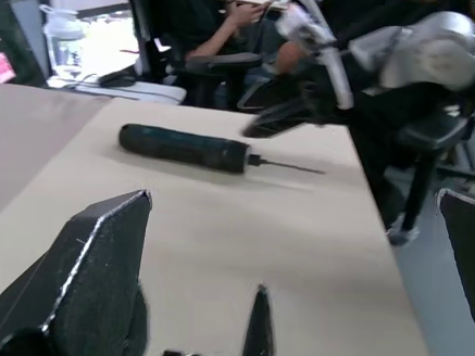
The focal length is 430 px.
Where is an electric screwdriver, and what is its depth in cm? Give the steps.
Location: (221, 154)
Edge pixels: (217, 169), (223, 139)
Span in the image = √((223 − 217)² + (169 − 139)²) = 31 px
Real span ≈ 3.8 cm
Depth = focal length × real span / span in the image = 430 × 3.8 / 31 = 52.7 cm
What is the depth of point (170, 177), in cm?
50.7
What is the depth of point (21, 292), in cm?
6.2
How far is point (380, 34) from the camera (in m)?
0.423
